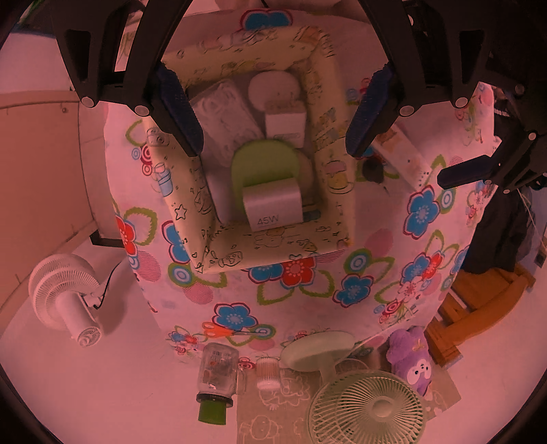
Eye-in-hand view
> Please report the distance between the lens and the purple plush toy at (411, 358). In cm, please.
~33.6 cm
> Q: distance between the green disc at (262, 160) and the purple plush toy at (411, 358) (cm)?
~55.3 cm
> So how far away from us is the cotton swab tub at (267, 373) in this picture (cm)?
~37.0 cm
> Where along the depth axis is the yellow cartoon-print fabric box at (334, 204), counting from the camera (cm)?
~20.0 cm
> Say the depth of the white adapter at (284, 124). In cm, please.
~19.1 cm
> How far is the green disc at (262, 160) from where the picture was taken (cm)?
~20.8 cm
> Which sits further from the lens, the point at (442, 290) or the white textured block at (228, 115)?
The point at (442, 290)
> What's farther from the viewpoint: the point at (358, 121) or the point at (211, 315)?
The point at (211, 315)
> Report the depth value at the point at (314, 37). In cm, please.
~12.0 cm
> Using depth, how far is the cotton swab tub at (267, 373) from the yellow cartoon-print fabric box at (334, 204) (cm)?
~41.7 cm
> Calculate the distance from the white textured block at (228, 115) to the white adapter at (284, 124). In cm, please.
~6.1 cm
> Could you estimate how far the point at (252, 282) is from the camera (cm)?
~31.6 cm
